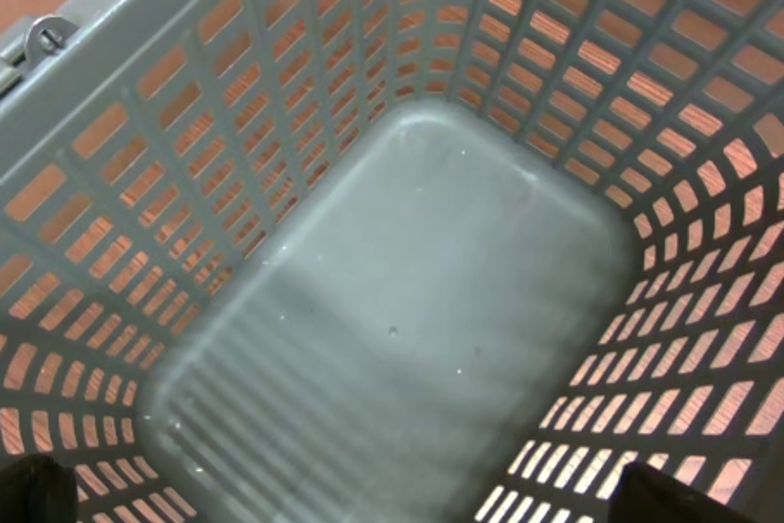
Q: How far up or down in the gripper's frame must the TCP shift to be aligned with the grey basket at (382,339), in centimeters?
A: The gripper should go 14.3 centimeters down.
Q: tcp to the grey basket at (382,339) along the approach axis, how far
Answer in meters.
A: Roughly 0.285 meters ahead of the tips.
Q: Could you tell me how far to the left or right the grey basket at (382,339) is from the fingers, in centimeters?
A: Something like 3.5 centimeters to the right.
